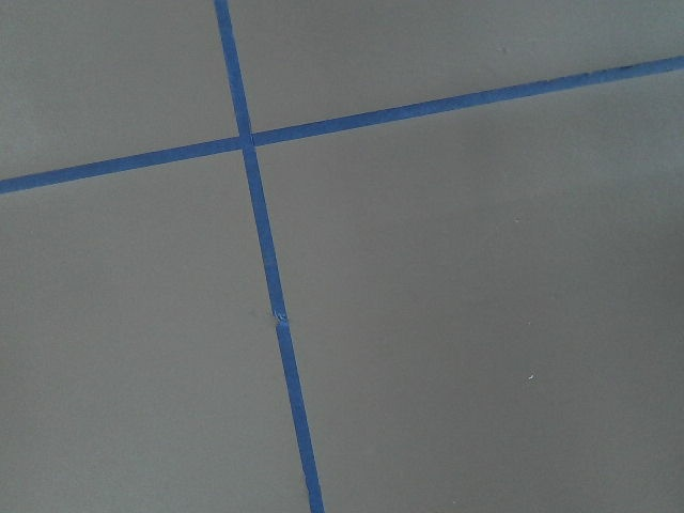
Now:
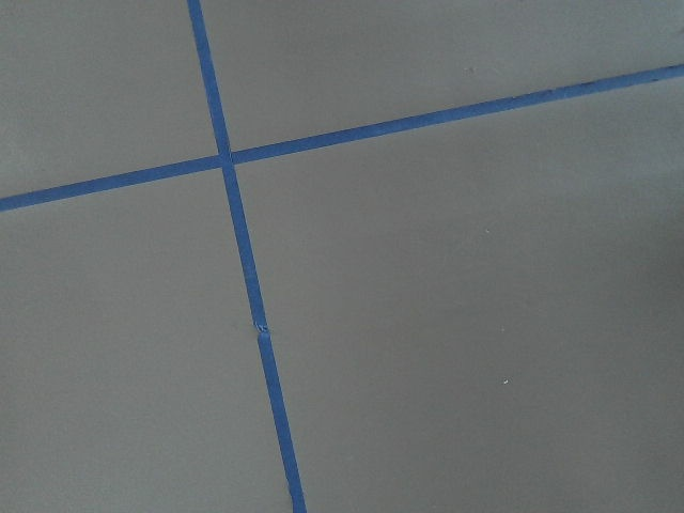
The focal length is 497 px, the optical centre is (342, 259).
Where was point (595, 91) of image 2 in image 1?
[634, 75]
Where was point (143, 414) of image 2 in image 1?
[158, 401]
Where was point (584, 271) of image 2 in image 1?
[616, 265]
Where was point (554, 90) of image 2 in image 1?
[590, 74]
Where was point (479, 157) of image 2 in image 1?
[510, 143]
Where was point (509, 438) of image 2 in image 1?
[533, 435]
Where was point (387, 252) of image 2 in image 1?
[411, 241]
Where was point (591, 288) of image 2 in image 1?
[623, 282]
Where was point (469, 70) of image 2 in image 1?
[502, 51]
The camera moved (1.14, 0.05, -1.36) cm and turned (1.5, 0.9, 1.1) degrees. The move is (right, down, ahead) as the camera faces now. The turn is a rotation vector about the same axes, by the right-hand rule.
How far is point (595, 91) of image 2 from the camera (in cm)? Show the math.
Same point in image 1: (634, 75)
Lens distortion: small
Without the rotation = (634, 75) rotated by (-1.5, -0.9, -1.1) degrees = (618, 86)
Shift in x = 618 - 595 = 23 px
Pixels from centre = 618 - 342 = 276 px
Depth = (focal length · move right - pixels from centre · move ahead) / shift = (497 · 1.14 - 276 · (-1.36)) / 23 = (566.58 - (-375.36)) / 23 = 941.94 / 23 = 41.0 cm
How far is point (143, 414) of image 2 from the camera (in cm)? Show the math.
Same point in image 1: (158, 401)
Lens distortion: small
Without the rotation = (158, 401) rotated by (-1.5, -0.9, -1.1) degrees = (150, 420)
Shift in x = 150 - 143 = 7 px, too small to triangulate
Depth ≈ 38.0 cm
